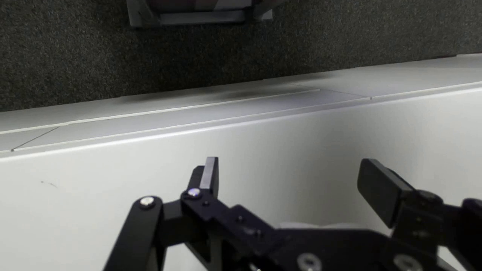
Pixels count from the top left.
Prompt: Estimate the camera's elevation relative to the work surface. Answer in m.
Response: 0.364 m

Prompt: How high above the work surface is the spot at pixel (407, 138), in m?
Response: 0.000 m

